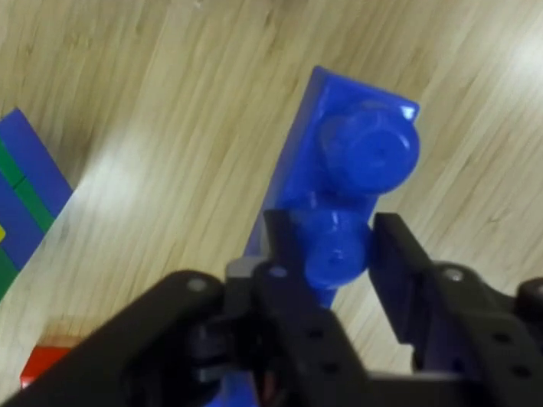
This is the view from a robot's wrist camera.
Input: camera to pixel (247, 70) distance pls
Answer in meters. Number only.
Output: 0.325
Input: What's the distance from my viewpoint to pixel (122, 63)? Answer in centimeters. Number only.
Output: 32.1
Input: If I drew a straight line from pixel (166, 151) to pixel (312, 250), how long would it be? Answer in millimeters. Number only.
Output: 206
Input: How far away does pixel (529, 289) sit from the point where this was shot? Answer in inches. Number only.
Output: 5.0
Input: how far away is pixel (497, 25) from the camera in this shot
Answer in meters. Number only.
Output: 0.320
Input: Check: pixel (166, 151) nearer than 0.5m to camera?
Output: yes
